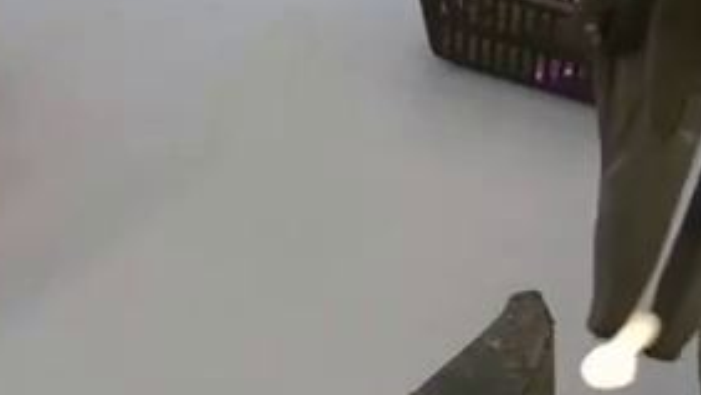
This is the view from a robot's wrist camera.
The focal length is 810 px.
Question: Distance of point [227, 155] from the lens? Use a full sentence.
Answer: The distance between the lens and point [227, 155] is 0.344 metres.

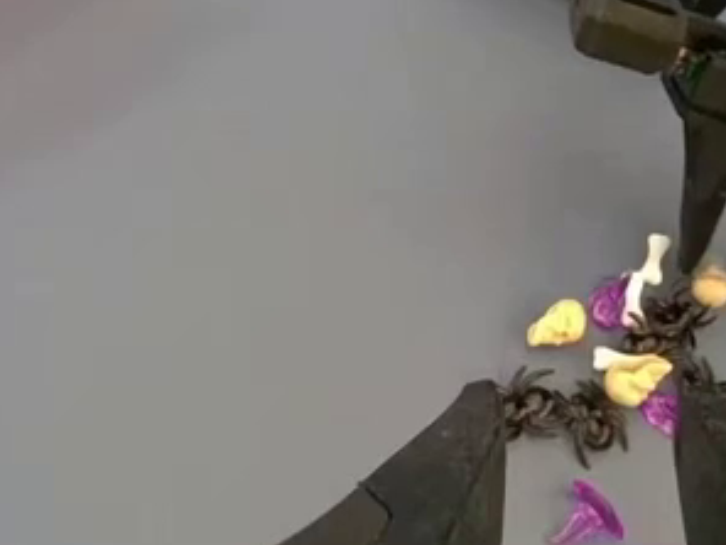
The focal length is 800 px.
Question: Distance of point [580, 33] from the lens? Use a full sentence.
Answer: The distance between the lens and point [580, 33] is 0.249 metres.

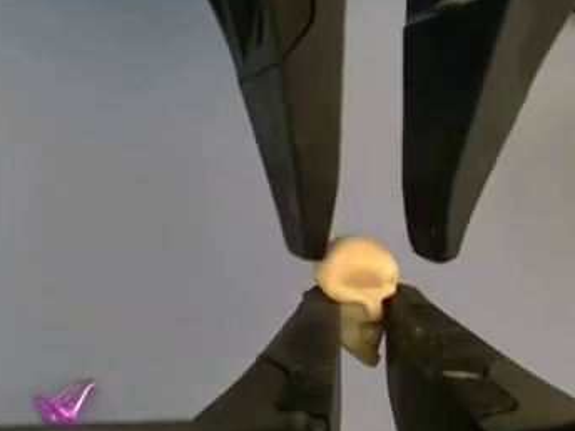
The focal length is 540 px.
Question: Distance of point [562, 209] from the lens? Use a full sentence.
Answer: The distance between the lens and point [562, 209] is 0.340 metres.

